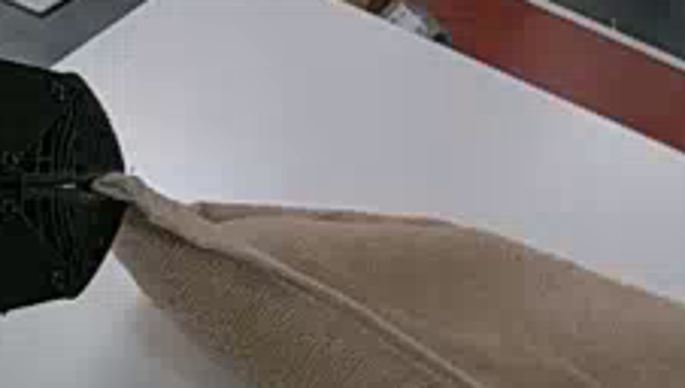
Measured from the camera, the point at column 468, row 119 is 50.7 centimeters away.
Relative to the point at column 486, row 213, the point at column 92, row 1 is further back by 147.6 centimeters.
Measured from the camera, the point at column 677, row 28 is 320.8 centimeters away.
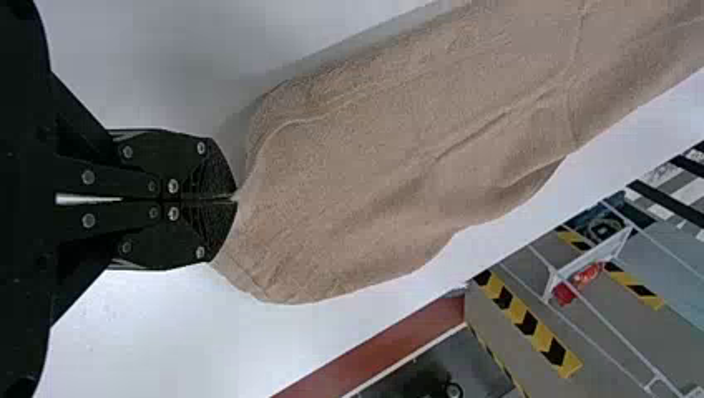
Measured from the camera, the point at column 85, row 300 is 28.0 centimeters away.
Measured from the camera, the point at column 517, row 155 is 42.0 centimeters away.
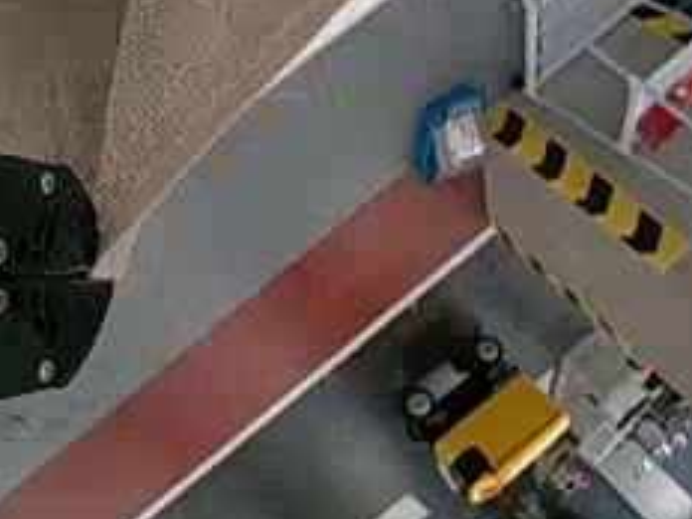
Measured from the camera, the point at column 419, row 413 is 390.5 centimeters away.
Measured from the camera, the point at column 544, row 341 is 536.9 centimeters away.
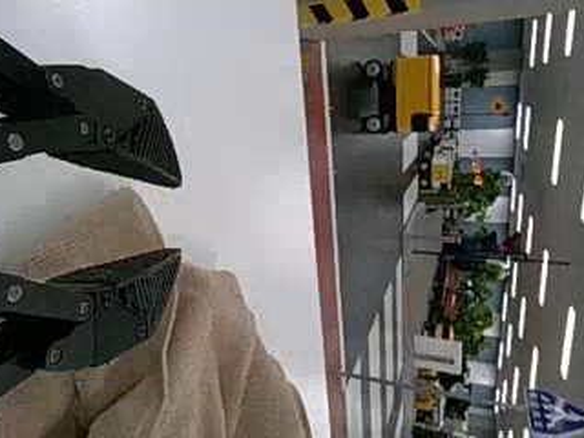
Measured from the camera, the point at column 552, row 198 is 762.0 centimeters away.
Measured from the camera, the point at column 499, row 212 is 1122.6 centimeters away.
